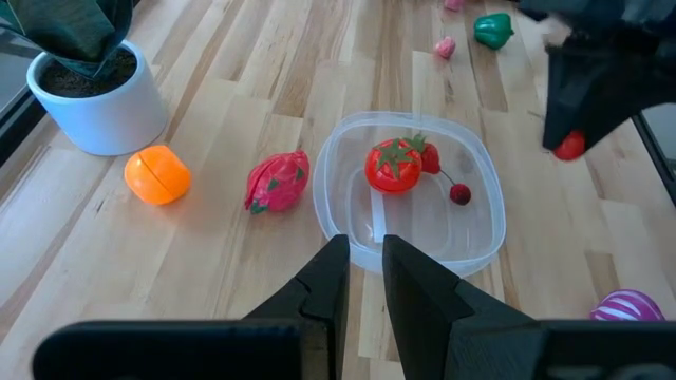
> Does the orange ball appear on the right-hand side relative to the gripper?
no
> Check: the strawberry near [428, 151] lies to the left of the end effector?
no
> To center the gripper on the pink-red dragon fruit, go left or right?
left
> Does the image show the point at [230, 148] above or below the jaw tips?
above
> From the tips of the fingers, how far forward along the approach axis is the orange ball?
182 millimetres
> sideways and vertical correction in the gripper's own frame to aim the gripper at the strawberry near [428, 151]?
80 millimetres to the right / 24 millimetres down
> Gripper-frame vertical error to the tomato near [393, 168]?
34 millimetres down
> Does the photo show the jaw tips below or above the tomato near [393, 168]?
below
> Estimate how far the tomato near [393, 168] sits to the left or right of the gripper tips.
40 millimetres to the right
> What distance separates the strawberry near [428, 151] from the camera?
356 millimetres
